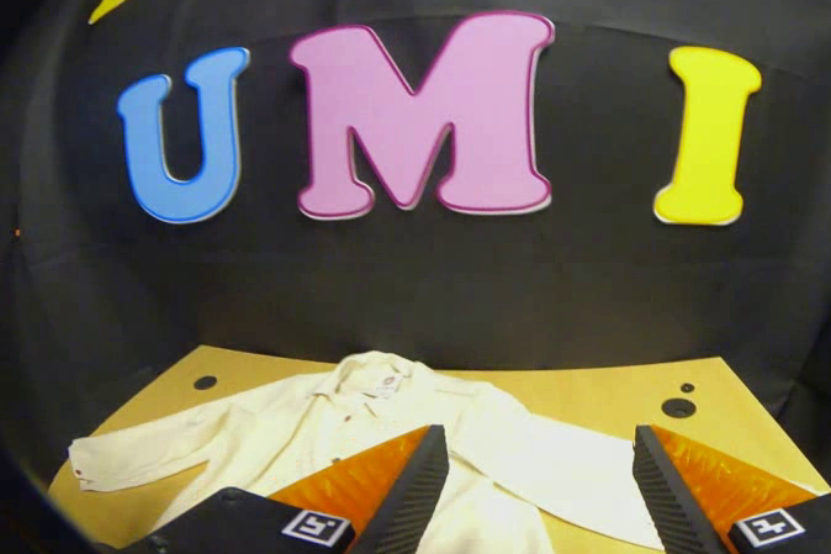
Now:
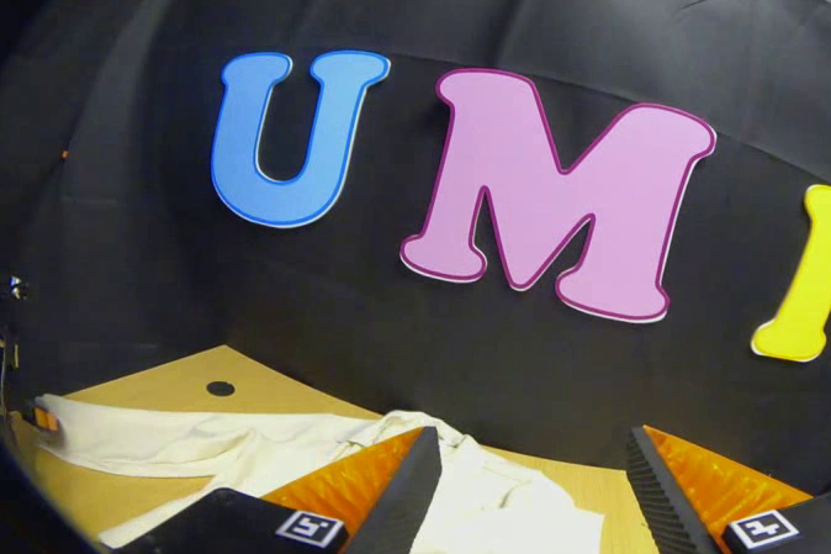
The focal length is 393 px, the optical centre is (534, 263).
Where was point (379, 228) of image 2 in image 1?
[280, 193]
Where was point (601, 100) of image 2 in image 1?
[434, 23]
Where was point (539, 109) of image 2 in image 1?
[380, 47]
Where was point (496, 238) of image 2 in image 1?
[373, 168]
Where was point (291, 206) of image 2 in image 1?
[204, 198]
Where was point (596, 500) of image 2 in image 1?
[550, 404]
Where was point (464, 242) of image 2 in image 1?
[348, 180]
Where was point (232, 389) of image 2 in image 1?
[214, 380]
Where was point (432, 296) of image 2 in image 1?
[341, 238]
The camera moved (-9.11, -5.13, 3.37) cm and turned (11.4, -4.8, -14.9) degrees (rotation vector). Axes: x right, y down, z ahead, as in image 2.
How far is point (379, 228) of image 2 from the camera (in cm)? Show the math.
In image 1: (280, 193)
Lens distortion: too large to triangulate
Depth by eye ≈ 48.2 cm
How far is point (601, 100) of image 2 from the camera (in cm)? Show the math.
In image 1: (434, 23)
Lens distortion: too large to triangulate
Depth by eye ≈ 43.9 cm
